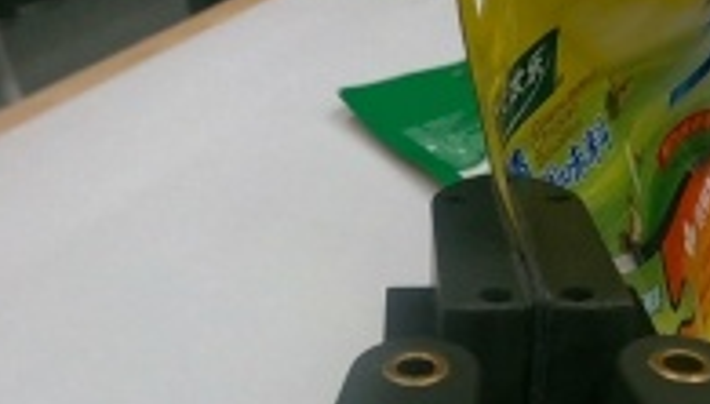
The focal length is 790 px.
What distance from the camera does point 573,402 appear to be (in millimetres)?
85

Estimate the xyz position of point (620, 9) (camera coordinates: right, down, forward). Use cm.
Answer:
(4.0, -2.9, 11.7)

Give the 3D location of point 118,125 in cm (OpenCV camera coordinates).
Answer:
(-13.7, -4.4, 48.7)

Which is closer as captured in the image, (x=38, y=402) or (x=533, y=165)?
(x=533, y=165)

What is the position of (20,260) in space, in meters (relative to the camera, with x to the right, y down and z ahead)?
(-0.154, 0.028, 0.385)

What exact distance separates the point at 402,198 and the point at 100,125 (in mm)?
197

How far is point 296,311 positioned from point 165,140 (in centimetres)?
17.3

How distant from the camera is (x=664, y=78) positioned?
13.2 centimetres

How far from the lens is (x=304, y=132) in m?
0.465

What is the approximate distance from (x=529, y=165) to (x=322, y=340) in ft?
0.678

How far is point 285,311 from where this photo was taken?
1.112ft

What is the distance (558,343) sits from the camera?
0.278 feet

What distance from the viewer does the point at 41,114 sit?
1.714 ft

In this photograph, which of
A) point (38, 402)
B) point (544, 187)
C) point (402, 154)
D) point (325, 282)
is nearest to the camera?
point (544, 187)

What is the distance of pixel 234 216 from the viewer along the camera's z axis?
40.1cm

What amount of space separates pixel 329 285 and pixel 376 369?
27.5 centimetres

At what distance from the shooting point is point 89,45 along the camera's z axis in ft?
7.448

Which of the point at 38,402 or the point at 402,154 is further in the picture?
the point at 402,154

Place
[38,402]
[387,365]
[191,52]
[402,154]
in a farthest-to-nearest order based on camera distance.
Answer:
[191,52], [402,154], [38,402], [387,365]

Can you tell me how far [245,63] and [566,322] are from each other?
1.582 ft

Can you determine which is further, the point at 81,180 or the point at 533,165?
the point at 81,180

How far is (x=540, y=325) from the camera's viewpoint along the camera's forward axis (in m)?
0.086
